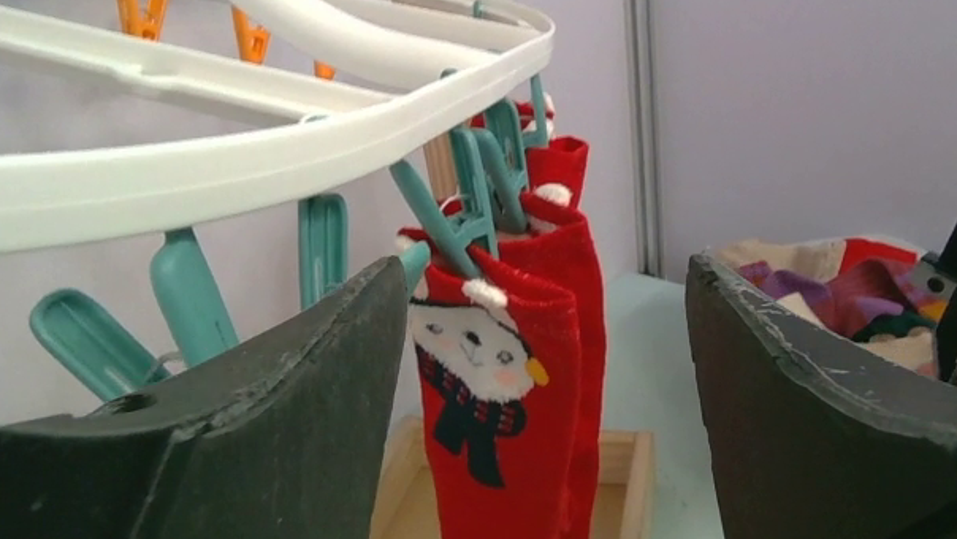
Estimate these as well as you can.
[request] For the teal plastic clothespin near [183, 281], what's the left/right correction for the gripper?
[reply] It's 6.9 centimetres to the left.
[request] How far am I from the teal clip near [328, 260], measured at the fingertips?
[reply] 5.9 centimetres from the fingertips.
